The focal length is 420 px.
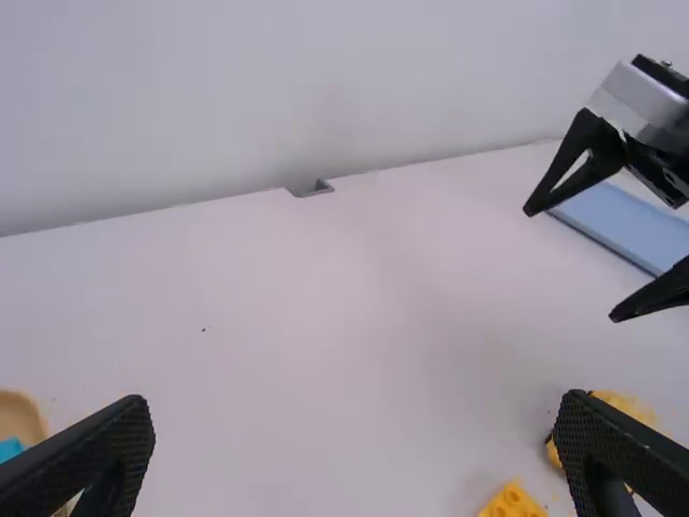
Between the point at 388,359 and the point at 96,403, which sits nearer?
the point at 96,403

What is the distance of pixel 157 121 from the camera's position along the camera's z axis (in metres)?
0.44

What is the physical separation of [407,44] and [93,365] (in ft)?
1.78

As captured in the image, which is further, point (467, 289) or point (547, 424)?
point (467, 289)

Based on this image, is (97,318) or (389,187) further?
(389,187)

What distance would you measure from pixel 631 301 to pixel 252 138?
1.418 ft

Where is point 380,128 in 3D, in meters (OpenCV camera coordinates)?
(0.055, -0.200, 0.649)

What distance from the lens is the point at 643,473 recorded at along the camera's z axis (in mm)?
66

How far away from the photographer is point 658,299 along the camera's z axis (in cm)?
23.0

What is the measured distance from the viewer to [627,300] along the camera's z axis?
244 mm

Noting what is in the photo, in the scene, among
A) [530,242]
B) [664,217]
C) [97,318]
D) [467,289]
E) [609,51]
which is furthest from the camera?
[609,51]

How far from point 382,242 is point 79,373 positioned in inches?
13.02

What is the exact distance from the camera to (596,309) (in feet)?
1.62

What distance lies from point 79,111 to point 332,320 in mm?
299

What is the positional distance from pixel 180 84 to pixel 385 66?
0.950ft

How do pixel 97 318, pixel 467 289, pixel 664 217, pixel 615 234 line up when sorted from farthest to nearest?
pixel 664 217, pixel 615 234, pixel 467 289, pixel 97 318

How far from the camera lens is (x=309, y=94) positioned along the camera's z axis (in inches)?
21.12

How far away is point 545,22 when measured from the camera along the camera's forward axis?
2.466 feet

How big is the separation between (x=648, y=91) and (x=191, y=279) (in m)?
0.36

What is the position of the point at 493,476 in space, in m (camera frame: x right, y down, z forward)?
(0.108, 0.158, 0.300)

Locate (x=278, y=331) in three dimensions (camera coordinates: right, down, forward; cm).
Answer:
(-5.7, 6.3, 36.7)

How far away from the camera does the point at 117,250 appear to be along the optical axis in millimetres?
404

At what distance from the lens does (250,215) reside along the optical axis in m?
0.50
